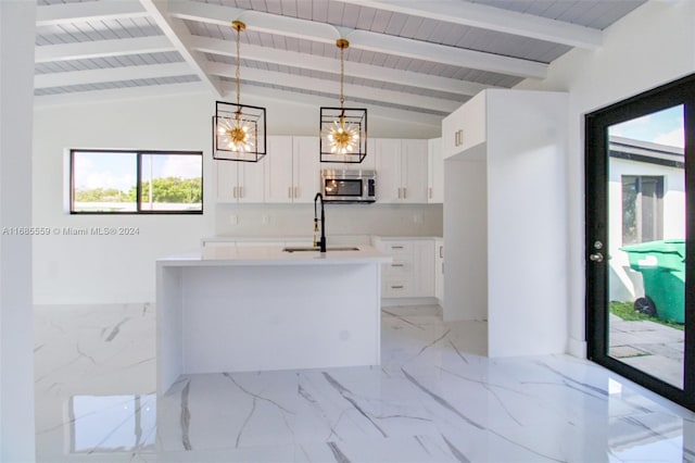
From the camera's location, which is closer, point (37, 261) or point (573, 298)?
point (573, 298)

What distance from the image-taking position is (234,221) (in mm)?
4930

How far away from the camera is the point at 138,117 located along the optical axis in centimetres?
477

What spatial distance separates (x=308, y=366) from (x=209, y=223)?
115 inches

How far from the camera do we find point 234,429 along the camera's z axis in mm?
1933

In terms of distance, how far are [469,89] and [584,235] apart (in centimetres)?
198

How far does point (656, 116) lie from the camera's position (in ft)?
7.82

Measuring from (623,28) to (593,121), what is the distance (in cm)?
65

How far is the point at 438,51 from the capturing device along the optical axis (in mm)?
3186

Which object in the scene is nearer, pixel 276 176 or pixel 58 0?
pixel 58 0

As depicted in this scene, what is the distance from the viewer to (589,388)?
242 cm

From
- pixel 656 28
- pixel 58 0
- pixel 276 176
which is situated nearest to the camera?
pixel 656 28

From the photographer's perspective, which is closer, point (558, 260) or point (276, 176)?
point (558, 260)

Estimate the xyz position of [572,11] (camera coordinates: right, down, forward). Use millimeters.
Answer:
(1576, -1538, 2496)

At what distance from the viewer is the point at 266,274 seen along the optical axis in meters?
2.71

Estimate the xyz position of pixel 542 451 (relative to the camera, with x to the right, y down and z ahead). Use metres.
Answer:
(0.95, 1.08, 1.75)

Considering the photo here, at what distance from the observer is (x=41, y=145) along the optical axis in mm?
4629

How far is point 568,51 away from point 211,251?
338 centimetres

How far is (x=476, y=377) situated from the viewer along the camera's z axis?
2.57 metres

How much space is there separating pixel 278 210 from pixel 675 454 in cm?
436

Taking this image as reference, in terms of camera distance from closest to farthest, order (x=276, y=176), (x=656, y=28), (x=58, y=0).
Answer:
(x=656, y=28) < (x=58, y=0) < (x=276, y=176)

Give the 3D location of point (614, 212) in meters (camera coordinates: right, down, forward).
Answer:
(2.06, -0.15, 2.75)

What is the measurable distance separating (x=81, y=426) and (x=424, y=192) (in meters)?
4.08
